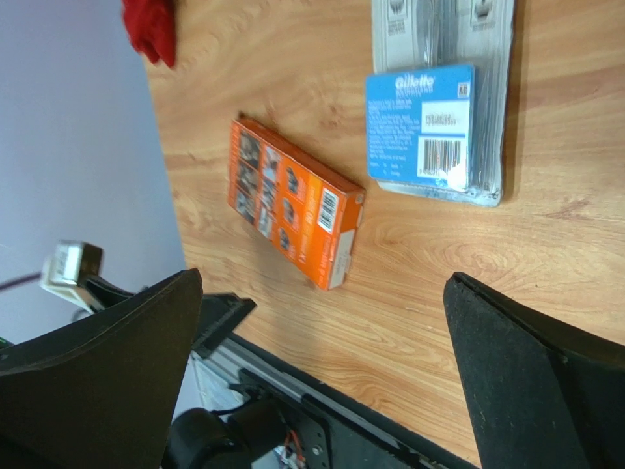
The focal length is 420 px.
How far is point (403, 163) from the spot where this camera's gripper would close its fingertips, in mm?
148

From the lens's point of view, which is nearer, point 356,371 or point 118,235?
point 356,371

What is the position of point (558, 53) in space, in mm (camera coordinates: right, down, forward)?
(124, -92, 207)

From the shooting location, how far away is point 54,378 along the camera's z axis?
0.233 feet

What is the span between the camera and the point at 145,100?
676 mm

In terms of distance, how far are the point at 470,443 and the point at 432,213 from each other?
0.587 ft

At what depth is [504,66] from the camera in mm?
221

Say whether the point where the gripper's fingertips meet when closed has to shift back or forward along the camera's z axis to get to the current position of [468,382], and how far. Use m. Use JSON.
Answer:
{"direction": "back", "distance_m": 0.026}

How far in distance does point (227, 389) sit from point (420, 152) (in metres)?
0.567

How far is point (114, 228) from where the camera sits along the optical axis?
0.680 metres

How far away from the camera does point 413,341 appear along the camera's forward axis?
0.337 m

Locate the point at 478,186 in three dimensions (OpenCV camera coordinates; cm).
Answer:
(9.8, -2.8, 24.4)

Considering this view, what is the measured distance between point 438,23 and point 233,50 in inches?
10.33

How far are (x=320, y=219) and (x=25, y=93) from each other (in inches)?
20.06

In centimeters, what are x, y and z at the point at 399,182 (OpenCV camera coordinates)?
(5.8, -3.4, 27.9)

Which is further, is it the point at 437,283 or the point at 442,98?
the point at 437,283

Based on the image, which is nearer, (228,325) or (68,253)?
(68,253)

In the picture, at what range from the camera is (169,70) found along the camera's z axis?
22.60 inches

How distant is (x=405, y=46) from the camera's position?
26.9 cm

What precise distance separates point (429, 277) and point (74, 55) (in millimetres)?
608

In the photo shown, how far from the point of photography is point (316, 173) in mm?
344

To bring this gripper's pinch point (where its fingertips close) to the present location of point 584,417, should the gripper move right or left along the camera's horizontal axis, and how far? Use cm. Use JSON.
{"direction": "right", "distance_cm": 4.2}

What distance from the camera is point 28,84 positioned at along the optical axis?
0.593m

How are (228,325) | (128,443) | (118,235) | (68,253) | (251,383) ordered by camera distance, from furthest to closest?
(118,235) > (251,383) > (228,325) > (68,253) > (128,443)

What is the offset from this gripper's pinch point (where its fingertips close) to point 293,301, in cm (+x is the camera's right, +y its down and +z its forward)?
(-2.3, 5.7, 31.7)

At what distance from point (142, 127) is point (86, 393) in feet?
2.208

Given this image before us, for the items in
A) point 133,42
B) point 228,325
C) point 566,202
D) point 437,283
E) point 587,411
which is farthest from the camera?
point 133,42
